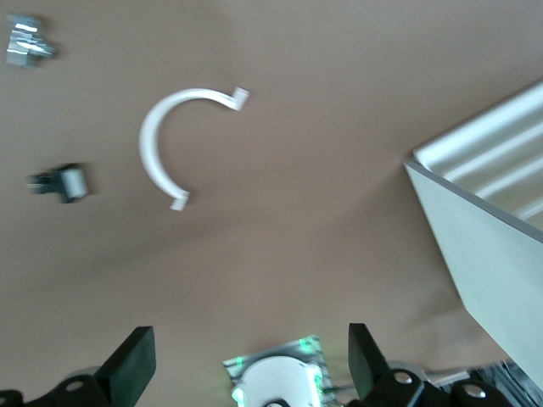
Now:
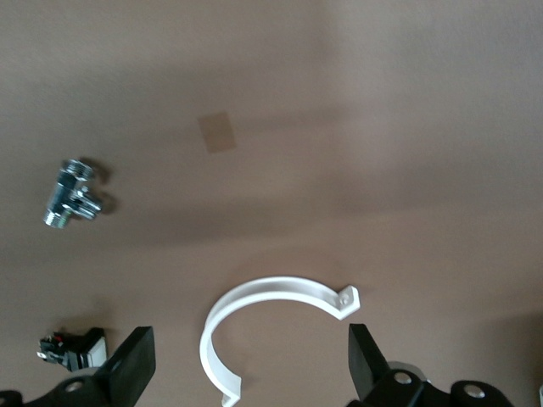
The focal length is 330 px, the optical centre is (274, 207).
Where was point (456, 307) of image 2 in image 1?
[322, 96]
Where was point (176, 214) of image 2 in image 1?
[105, 50]
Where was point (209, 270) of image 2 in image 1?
[139, 95]
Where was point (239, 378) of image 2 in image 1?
[188, 192]
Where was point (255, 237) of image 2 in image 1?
[164, 60]
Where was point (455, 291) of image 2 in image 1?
[316, 81]
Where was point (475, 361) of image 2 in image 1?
[353, 144]
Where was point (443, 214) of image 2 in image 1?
[286, 17]
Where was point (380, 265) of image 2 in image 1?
[257, 68]
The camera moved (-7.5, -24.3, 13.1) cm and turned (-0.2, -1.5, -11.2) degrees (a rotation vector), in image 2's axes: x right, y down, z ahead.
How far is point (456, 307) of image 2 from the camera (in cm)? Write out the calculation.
Same point in image 1: (322, 96)
Lens distortion: small
With the camera's turn undone = (322, 96) rotated by (0.2, 1.5, 11.2) degrees = (352, 107)
Parallax in y = 107 - 307 = -200 px
Pixels from centre = 107 - 207 = -100 px
Depth = (focal length * move down - pixels from centre * move ahead) / parallax = (330 * (-24.3) - (-100) * 13.1) / (-200) = (-8019 - (-1310)) / (-200) = -6709 / (-200) = 33.5 cm
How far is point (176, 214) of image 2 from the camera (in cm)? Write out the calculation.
Same point in image 1: (105, 50)
Lens distortion: small
With the camera's turn undone = (105, 50) rotated by (0.2, 1.5, 11.2) degrees = (149, 22)
Parallax in y = 22 - 214 = -192 px
Pixels from centre = 22 - 207 = -185 px
Depth = (focal length * move down - pixels from centre * move ahead) / parallax = (330 * (-24.3) - (-185) * 13.1) / (-192) = (-8019 - (-2423.5)) / (-192) = -5595.5 / (-192) = 29.1 cm
